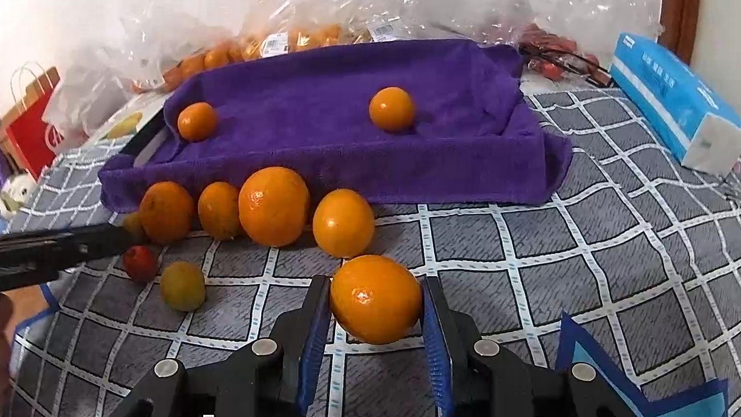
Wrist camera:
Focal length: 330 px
Out of the smaller mandarin @ (391, 107) and the purple towel, which one is the farther away?
Answer:
purple towel
Where along the depth axis is the orange @ (376, 299), counting from the camera? Answer in centimetres. Digits only.
Answer:
10.1
I'd like to know the width of the orange @ (376, 299). Answer in centimetres. Digits only.
Answer:
3.2
